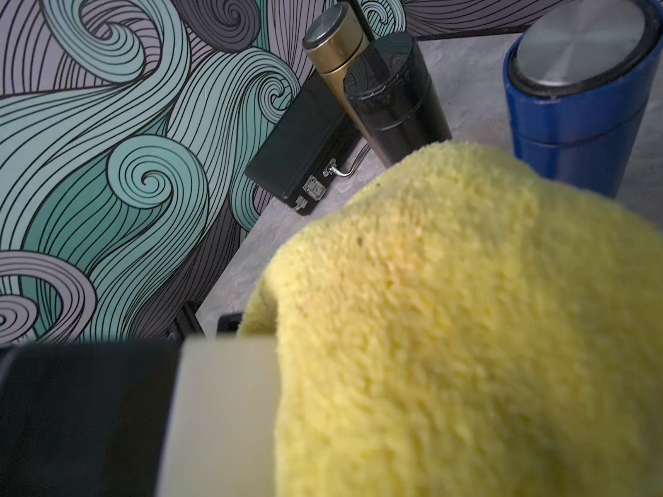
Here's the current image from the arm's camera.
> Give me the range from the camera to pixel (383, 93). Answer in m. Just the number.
0.199
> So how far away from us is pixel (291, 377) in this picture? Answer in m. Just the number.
0.050
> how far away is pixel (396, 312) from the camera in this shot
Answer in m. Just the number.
0.046
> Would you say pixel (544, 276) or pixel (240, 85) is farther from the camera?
pixel (240, 85)
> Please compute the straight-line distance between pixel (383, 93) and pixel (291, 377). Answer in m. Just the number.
0.201
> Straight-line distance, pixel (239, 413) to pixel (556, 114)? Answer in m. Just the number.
0.172
